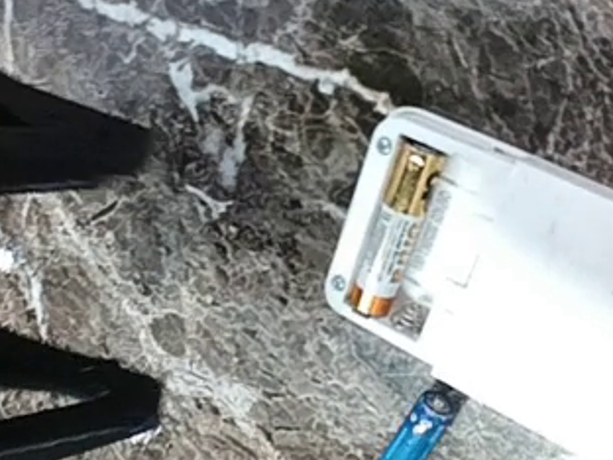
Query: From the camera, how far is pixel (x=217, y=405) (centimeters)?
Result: About 21.6 cm
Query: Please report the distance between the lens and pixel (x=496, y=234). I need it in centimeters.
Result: About 13.9 cm
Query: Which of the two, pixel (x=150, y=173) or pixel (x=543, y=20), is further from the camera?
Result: Pixel (x=150, y=173)
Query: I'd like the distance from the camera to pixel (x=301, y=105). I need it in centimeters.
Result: About 17.9 cm
